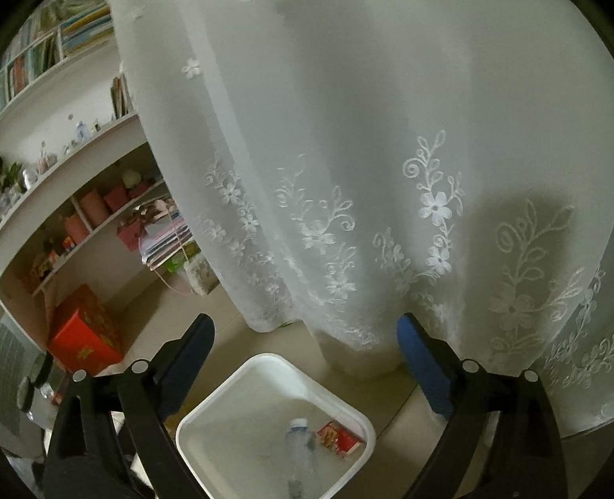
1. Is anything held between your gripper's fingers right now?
No, your gripper's fingers are open and empty.
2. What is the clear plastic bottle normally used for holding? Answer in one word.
Water
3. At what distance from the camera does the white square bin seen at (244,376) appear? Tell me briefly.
It's about 0.326 m away.
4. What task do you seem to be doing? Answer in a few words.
Sorting items into or out of a container
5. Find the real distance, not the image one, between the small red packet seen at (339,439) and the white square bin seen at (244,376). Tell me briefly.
Approximately 0.214 m.
